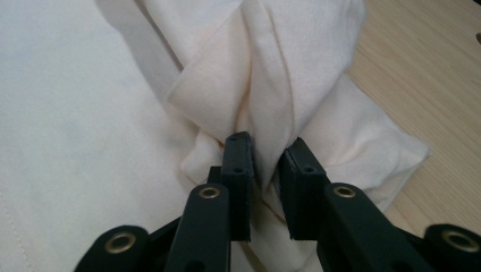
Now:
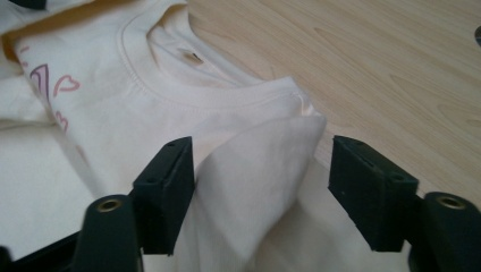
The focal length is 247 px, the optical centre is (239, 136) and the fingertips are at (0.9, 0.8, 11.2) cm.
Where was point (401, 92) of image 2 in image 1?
[425, 50]
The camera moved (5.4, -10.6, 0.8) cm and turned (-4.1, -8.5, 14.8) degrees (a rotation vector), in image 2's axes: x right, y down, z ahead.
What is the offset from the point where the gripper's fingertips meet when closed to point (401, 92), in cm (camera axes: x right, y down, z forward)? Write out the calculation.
In image 1: (425, 50)
Lens distortion: small
With the camera's turn undone = (425, 50) rotated by (4.1, 8.5, -14.8) degrees = (461, -42)
Disparity in y = -42 - 92 = -134 px
Pixels from centre = -42 - 136 = -178 px
Depth = (focal length * move down - pixels from centre * move ahead) / disparity = (247 * (-10.6) - (-178) * 0.8) / (-134) = (-2618.2 - (-142.4)) / (-134) = -2475.8 / (-134) = 18.5 cm
Right of the camera = (x - centre x) * depth / focal length = (401 - 239) * 18.5 / 247 = 12.1 cm
Down from the camera = (y - centre y) * depth / focal length = (92 - 136) * 18.5 / 247 = -3.3 cm
Offset = (right, down, depth) - fingertips = (12.1, -3.3, 18.5) - (0.9, 0.8, 11.2) = (11.2, -4.1, 7.3) cm
Would the fingertips close on that exact spot? no
